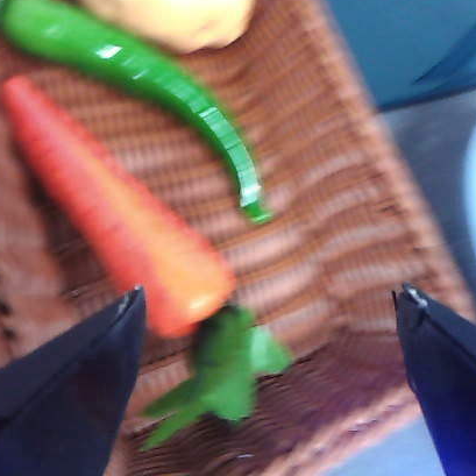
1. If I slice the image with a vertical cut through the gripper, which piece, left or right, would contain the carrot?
Left
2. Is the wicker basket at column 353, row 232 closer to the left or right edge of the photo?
Right
